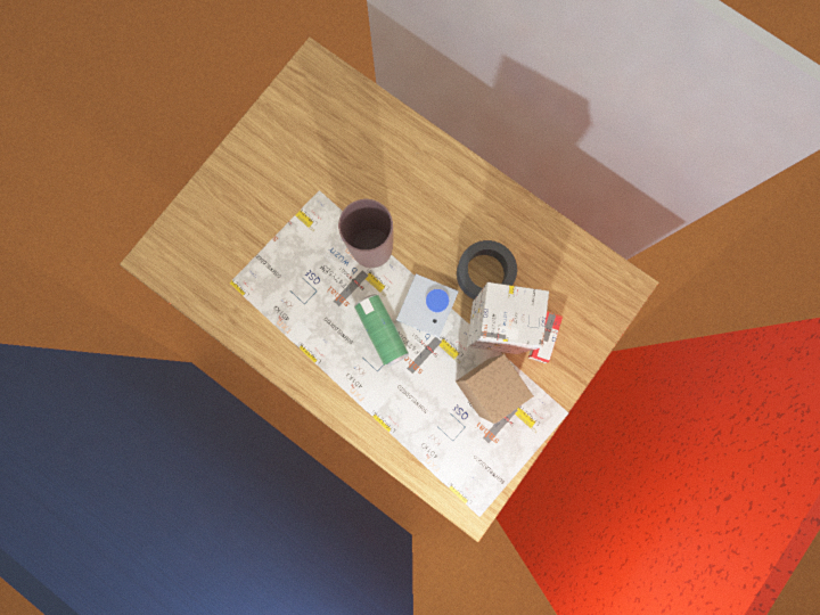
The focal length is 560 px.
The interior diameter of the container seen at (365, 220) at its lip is 87 mm.
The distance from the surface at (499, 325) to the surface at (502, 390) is 102 mm.
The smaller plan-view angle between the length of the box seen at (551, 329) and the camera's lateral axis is 71°.
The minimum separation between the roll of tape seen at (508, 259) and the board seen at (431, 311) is 10 mm.
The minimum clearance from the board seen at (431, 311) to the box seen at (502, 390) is 86 mm.
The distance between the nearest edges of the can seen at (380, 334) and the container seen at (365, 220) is 55 mm.
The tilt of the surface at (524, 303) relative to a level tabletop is 0°.
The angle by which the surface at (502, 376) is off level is 0°.
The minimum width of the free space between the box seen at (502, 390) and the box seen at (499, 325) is 18 mm.
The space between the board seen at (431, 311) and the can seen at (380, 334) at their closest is 9 mm.
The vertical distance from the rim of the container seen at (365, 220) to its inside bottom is 156 mm.
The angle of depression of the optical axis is 82°.
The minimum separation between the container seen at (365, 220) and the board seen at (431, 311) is 61 mm.
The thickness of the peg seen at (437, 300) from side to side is 44 mm.
